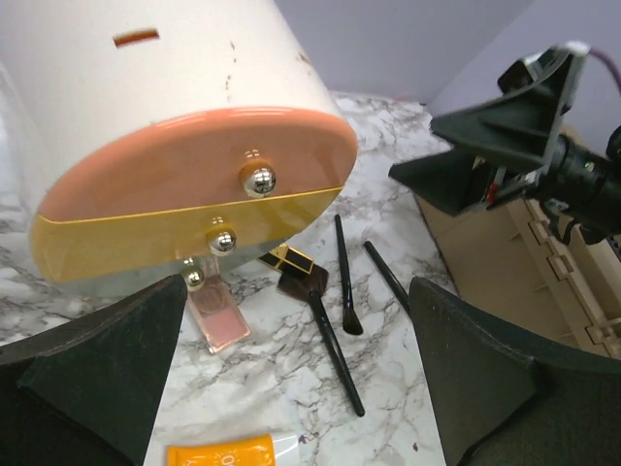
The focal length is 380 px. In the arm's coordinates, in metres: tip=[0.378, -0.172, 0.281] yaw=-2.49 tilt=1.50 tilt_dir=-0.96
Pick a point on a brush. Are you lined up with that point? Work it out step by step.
Brush: at (352, 325)
Spot straight below the gripper: (159, 406)
Offset right in the image ~ 0.207 m
Offset up in the image ~ 0.114 m
Image right, in the arm's axes = (cos(yaw), sin(yaw)) = (cos(-2.49), sin(-2.49)) = (-0.795, -0.606)
Image up, in the arm's axes = (-sin(yaw), cos(yaw)) = (0.606, -0.795)
Move = offset right * image right + offset up * image up = 0.207 * (-0.795, -0.606) + 0.114 * (0.606, -0.795) = (-0.095, -0.216) m
Target = tip + move = (0.378, -0.172) + (-0.095, -0.216) = (0.283, -0.388) m
Distance to move = sqrt((-0.095)**2 + (-0.216)**2) = 0.236 m
Lined up (within 0.02 m)? 0.236 >= 0.02, so no
